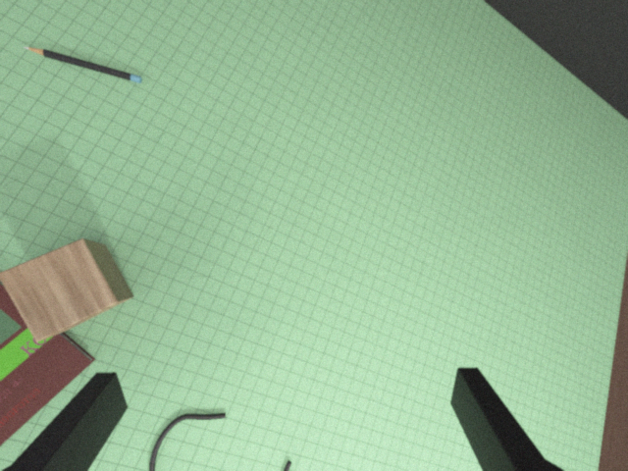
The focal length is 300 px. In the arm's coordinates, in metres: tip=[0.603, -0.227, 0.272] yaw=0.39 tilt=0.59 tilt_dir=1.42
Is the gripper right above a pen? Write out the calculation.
Pen: pixel (86, 65)
Going straight down, the gripper lands at: (233, 307)
Error right in the image: about -0.150 m
Error up in the image: about 0.252 m
Image right, in the arm's axes = (cos(yaw), sin(yaw)) = (cos(0.39), sin(0.39)) = (0.925, 0.380)
Image up, in the arm's axes = (-sin(yaw), cos(yaw)) = (-0.380, 0.925)
Move = error right * image right + error up * image up = -0.150 * (0.925, 0.380) + 0.252 * (-0.380, 0.925) = (-0.235, 0.176) m
New position = tip + move = (0.603, -0.227) + (-0.235, 0.176) = (0.368, -0.051) m
Length of the move = sqrt((-0.235)^2 + 0.176^2) = 0.294 m
Lined up (within 0.02 m)? 0.294 >= 0.02, so no
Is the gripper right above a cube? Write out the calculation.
Cube: pixel (66, 287)
Going straight down, the gripper lands at: (233, 307)
Error right in the image: about -0.133 m
Error up in the image: about 0.027 m
Image right, in the arm's axes = (cos(yaw), sin(yaw)) = (cos(0.39), sin(0.39)) = (0.925, 0.380)
Image up, in the arm's axes = (-sin(yaw), cos(yaw)) = (-0.380, 0.925)
Move = error right * image right + error up * image up = -0.133 * (0.925, 0.380) + 0.027 * (-0.380, 0.925) = (-0.133, -0.026) m
New position = tip + move = (0.603, -0.227) + (-0.133, -0.026) = (0.470, -0.253) m
Length of the move = sqrt((-0.133)^2 + (-0.026)^2) = 0.136 m
Lined up (within 0.02 m)? 0.136 >= 0.02, so no
